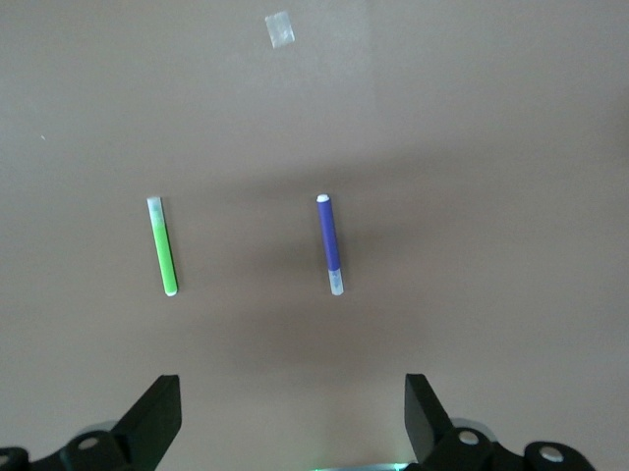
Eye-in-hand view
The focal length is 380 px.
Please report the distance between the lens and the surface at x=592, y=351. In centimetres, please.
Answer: Estimated at 51.9 cm.
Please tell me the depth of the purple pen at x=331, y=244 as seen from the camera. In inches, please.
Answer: Approximately 18.4 in.
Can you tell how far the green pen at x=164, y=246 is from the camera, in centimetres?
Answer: Approximately 47.6 cm.
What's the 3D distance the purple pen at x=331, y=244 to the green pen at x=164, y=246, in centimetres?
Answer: 20.9 cm or so.
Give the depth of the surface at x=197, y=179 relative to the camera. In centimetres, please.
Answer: I'd estimate 45.0 cm.
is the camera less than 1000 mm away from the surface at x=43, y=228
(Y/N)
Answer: Y.
